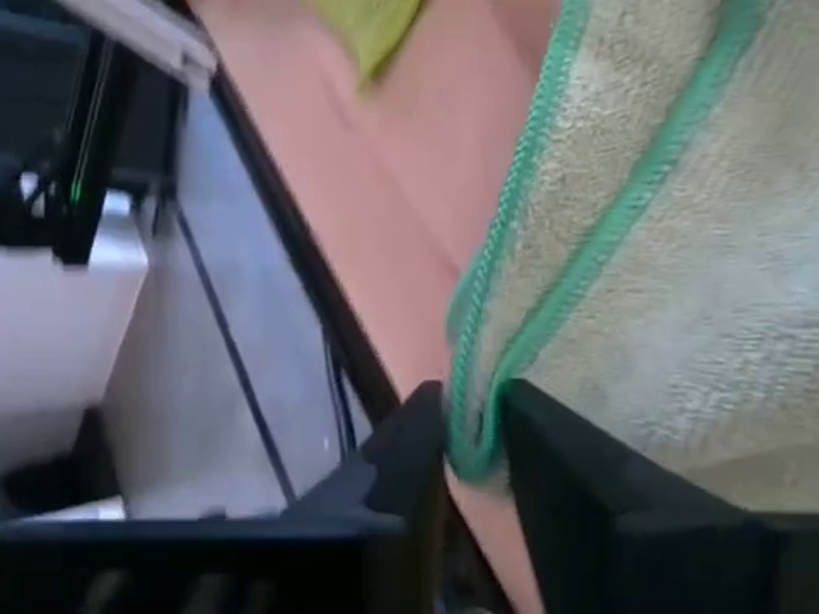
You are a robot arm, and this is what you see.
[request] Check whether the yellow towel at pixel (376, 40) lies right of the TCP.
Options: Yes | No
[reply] No
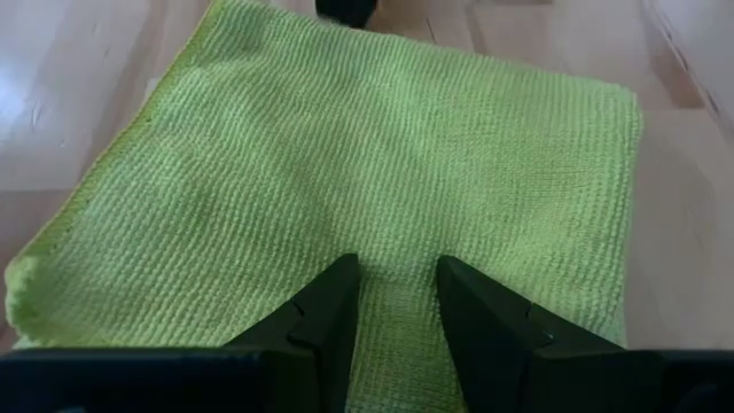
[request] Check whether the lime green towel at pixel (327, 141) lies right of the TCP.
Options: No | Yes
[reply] No
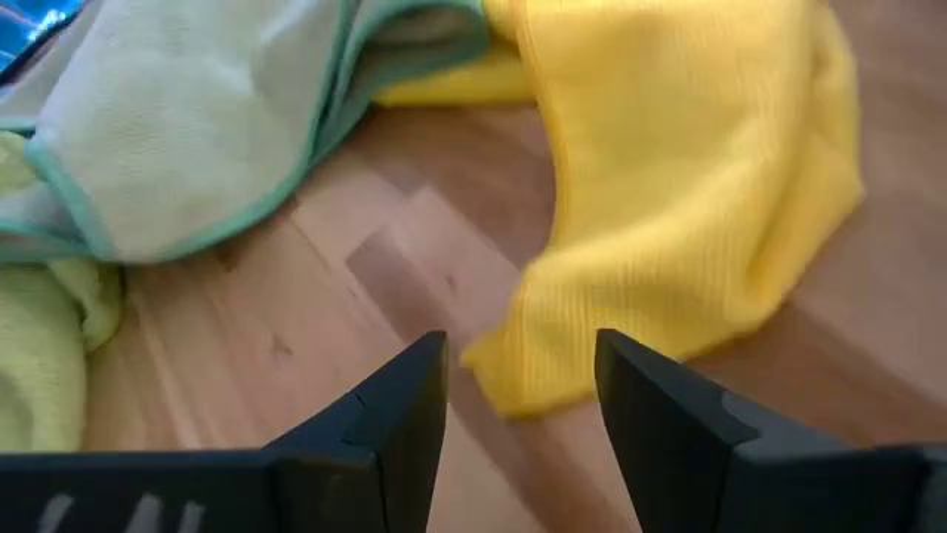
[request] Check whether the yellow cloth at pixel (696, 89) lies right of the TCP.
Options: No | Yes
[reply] Yes
